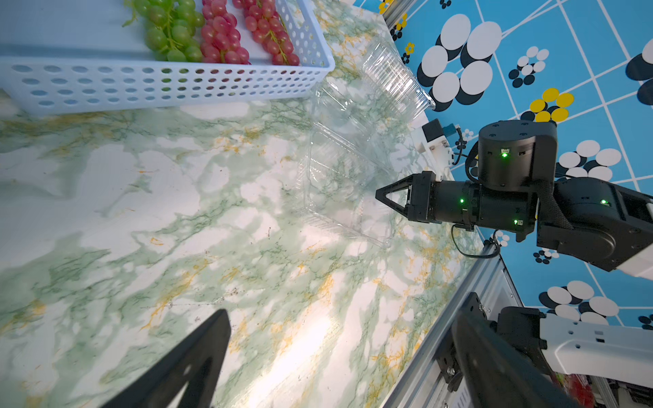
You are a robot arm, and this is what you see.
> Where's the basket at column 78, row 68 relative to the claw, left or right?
left
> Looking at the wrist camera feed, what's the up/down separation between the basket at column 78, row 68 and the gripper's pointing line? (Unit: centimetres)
up 8.7
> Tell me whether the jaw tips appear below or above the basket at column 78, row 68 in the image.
below
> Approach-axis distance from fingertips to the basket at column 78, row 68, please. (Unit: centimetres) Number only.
13.9
